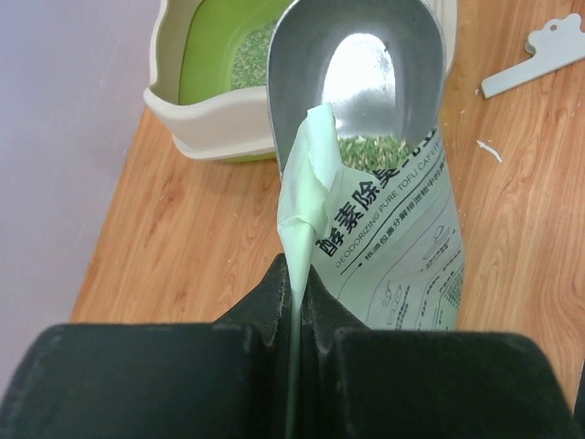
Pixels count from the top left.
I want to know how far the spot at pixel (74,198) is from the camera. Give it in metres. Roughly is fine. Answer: Approximately 0.60 metres
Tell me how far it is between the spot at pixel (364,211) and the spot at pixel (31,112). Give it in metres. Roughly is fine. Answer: Approximately 0.58 metres
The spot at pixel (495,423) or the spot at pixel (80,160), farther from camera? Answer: The spot at pixel (80,160)
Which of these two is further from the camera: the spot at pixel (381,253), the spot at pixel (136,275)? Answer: The spot at pixel (136,275)
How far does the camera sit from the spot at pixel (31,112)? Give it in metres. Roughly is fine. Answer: Approximately 0.52 metres
